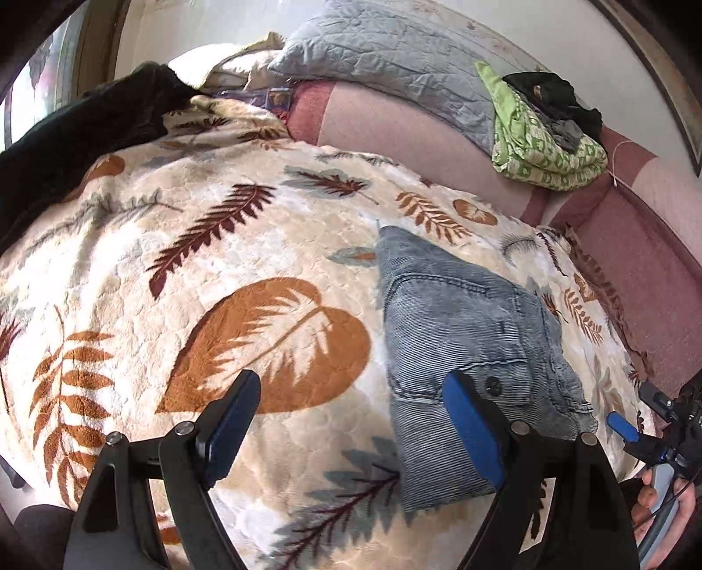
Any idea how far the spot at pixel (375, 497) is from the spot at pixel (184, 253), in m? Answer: 0.241
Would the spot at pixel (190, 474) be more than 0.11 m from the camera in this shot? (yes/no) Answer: No.
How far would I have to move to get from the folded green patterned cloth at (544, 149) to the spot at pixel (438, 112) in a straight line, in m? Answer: 0.283
